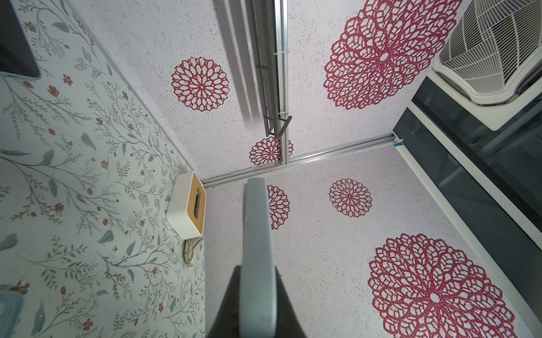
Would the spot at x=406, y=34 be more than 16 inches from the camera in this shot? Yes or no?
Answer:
Yes
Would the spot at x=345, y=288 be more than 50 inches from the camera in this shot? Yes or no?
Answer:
No
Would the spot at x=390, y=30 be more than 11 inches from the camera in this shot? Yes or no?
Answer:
Yes
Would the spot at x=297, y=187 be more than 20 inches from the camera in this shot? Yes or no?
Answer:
Yes
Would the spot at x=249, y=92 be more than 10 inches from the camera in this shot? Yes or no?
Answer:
Yes
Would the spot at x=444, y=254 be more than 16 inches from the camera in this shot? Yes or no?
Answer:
Yes
